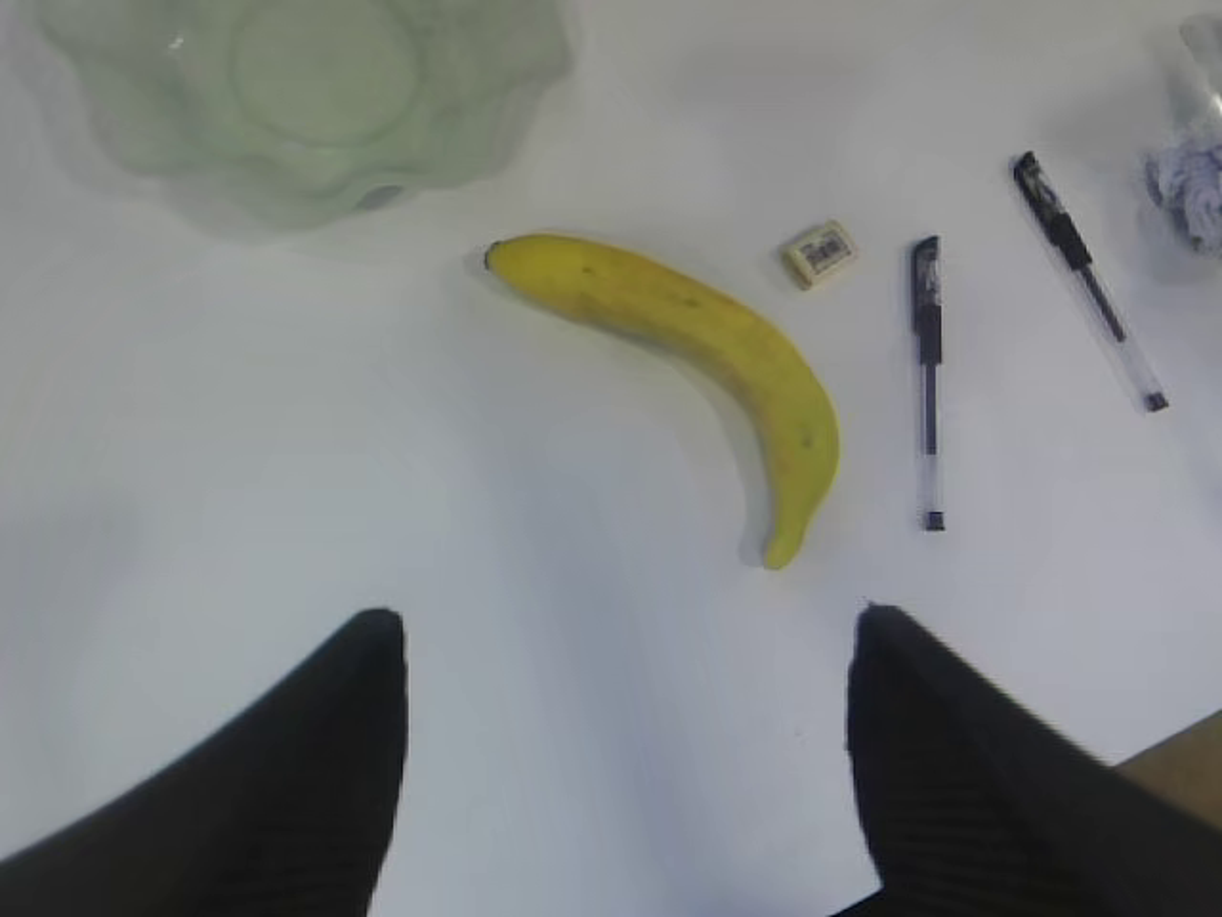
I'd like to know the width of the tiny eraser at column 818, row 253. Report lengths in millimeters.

25 millimeters

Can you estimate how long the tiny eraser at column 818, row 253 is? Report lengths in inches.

1.4 inches

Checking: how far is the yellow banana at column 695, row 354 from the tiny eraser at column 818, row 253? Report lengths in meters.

0.088 meters

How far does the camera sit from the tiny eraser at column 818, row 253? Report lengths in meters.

0.460 meters

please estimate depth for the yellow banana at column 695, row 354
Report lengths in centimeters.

42.5 centimeters

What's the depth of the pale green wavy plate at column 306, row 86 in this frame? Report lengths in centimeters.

45.7 centimeters

